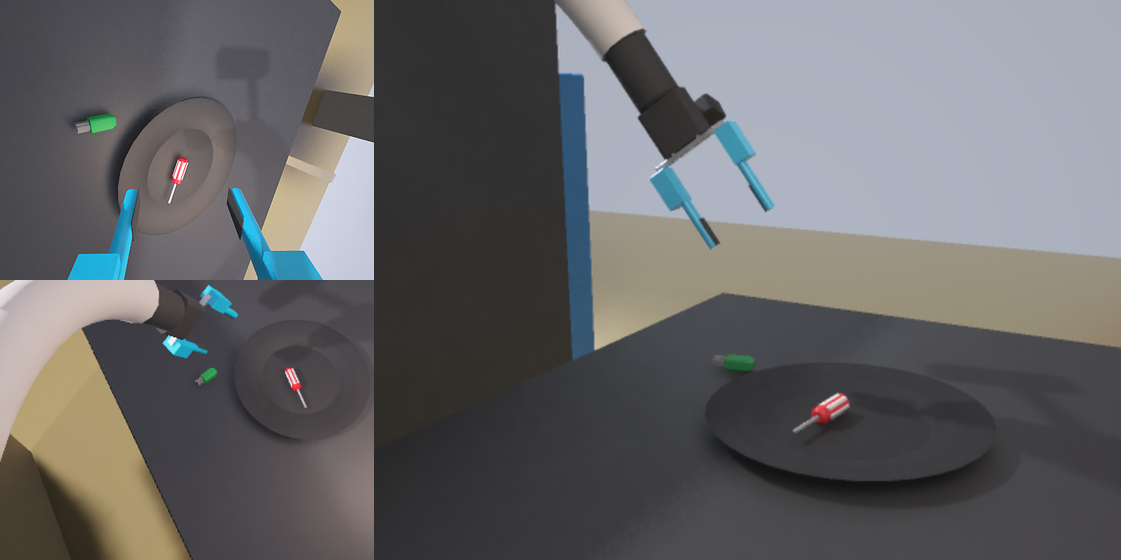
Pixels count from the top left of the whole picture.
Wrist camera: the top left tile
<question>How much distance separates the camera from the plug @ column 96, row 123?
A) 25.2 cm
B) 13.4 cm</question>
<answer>A</answer>
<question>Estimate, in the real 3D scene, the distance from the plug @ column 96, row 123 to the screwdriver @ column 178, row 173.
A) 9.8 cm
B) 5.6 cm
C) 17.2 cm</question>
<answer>C</answer>
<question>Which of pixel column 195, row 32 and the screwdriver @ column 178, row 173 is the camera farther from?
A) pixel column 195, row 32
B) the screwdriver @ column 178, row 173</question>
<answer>B</answer>
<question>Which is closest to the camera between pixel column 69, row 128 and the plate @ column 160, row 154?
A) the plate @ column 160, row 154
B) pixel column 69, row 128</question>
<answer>B</answer>
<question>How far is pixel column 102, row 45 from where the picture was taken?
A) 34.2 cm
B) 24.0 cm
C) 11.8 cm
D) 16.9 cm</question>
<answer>B</answer>
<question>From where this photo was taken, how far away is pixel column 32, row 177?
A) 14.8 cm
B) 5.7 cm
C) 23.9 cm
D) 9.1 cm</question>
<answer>C</answer>
